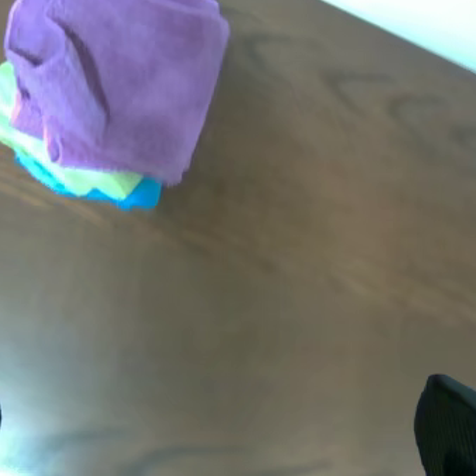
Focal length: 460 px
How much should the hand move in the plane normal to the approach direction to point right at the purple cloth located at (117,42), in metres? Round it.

Left 0.07 metres, then up 0.05 metres.

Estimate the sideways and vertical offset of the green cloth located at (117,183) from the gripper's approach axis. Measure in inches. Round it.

Left 3 inches, then down 3 inches.

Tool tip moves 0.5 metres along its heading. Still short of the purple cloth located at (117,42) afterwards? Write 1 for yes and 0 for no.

0

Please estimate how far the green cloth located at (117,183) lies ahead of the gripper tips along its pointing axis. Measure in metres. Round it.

Approx. 0.32 metres.

